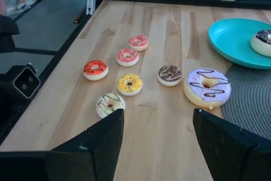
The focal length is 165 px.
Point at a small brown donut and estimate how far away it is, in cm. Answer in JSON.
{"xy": [170, 75], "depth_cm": 31.7}
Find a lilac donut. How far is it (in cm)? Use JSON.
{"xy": [207, 87], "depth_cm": 30.5}
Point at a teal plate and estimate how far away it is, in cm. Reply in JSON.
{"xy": [233, 45], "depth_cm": 40.0}
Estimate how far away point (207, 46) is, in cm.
40.5
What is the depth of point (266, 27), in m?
0.421
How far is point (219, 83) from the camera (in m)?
0.288
